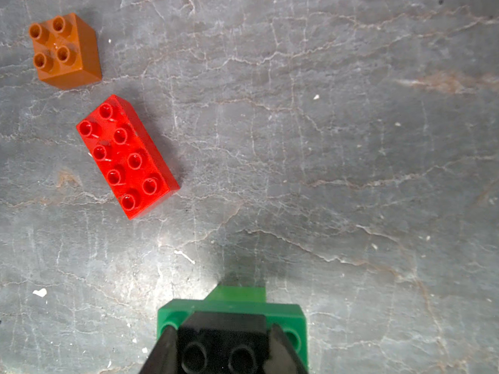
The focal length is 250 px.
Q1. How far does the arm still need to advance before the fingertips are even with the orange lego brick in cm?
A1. 10.4

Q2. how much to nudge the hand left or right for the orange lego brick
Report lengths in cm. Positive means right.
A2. -9.4

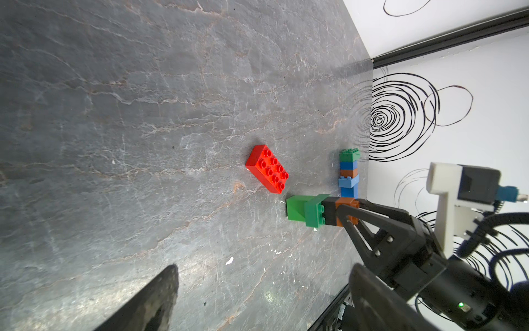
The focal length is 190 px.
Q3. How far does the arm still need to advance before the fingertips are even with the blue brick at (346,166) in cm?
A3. 35.5

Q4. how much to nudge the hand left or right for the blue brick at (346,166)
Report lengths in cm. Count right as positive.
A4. 21.1

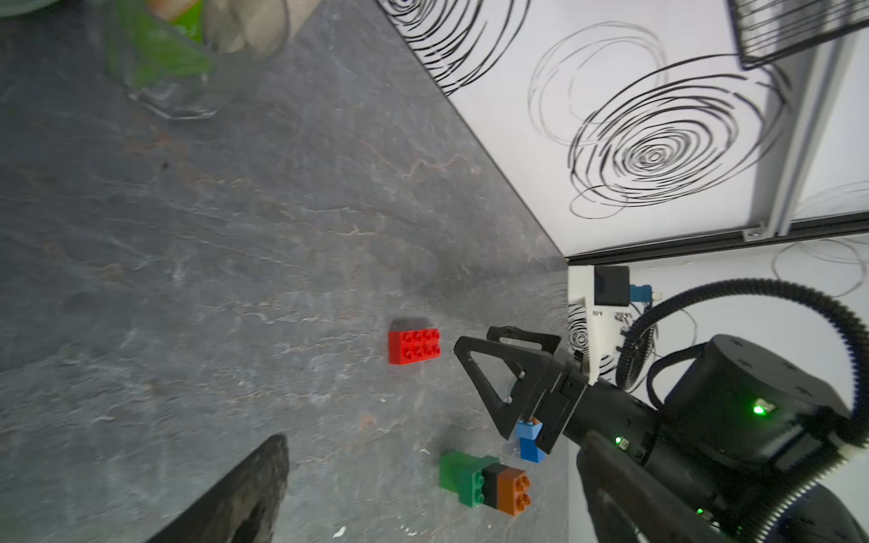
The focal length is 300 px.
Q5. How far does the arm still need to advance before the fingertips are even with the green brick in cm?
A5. 15.2

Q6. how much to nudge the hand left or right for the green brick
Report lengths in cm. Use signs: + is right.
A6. 3.6

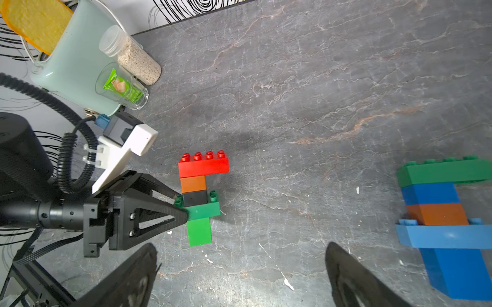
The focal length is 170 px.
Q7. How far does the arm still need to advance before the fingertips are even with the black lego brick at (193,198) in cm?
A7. 12.1

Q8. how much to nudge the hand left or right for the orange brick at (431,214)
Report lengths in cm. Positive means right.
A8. 19.3

